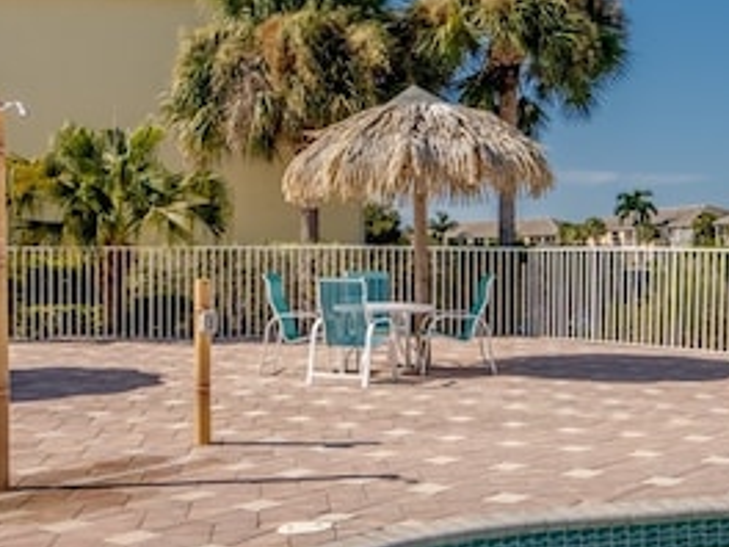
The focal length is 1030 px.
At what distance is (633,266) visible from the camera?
15.0 m

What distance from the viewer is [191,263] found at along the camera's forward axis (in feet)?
54.2

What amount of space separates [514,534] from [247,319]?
12.3m

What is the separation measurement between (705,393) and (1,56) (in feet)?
51.4

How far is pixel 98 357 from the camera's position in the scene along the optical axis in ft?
45.8

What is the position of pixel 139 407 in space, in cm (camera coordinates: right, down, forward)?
(-195, 119, 941)

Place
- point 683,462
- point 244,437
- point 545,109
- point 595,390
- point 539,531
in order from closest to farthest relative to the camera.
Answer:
point 539,531 < point 683,462 < point 244,437 < point 595,390 < point 545,109

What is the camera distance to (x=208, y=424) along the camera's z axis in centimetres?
743

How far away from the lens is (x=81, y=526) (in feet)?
17.1

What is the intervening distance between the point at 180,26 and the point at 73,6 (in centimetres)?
199

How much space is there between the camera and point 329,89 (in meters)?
17.9

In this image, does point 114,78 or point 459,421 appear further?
point 114,78

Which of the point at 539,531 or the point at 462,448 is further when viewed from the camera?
the point at 462,448

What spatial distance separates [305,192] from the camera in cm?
1251

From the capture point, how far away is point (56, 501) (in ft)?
19.0

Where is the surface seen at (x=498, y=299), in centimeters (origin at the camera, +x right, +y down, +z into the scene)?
(221, 43, 1670)

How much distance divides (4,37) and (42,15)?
814 millimetres

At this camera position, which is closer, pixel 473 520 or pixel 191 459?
pixel 473 520

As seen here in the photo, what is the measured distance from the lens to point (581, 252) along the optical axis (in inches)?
617

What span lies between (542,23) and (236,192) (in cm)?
696

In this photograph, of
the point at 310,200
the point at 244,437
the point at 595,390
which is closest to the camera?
the point at 244,437

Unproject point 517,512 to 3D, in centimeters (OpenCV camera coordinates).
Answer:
(78, 121, 511)

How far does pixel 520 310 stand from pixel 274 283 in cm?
604
